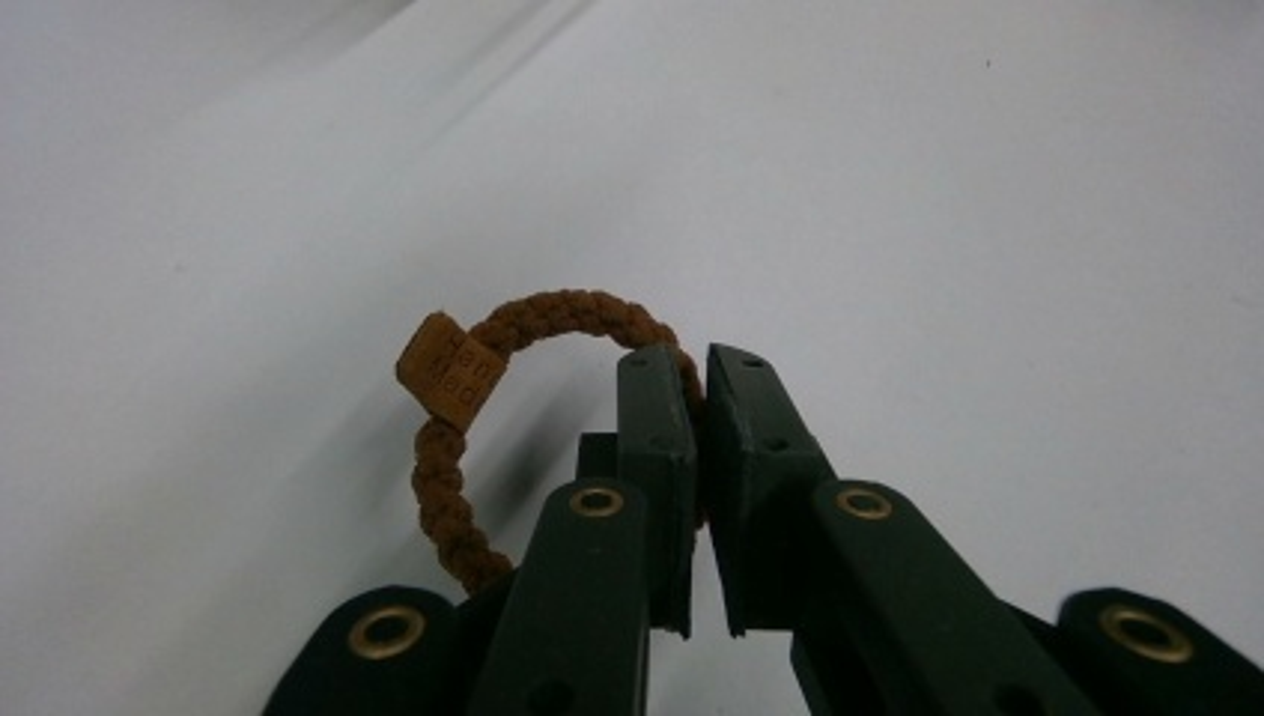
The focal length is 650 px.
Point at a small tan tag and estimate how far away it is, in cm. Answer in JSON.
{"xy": [448, 371], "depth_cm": 9.5}
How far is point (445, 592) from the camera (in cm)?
13.3
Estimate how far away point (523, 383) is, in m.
0.152
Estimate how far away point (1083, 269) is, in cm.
18.4
